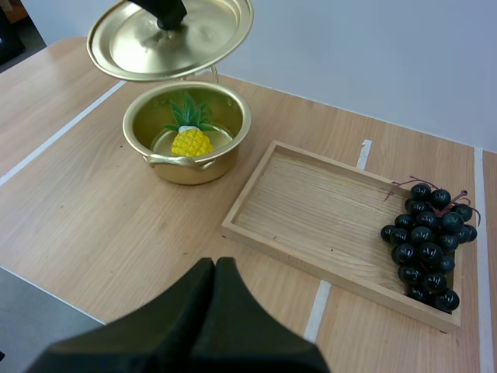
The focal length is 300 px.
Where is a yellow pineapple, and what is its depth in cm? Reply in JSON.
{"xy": [190, 143], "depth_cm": 38.9}
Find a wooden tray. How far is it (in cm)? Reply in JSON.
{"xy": [309, 210], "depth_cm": 38.4}
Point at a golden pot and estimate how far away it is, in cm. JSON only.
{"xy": [147, 116], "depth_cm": 42.6}
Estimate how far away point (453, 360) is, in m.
0.291
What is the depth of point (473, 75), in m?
0.402
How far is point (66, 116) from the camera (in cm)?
49.2
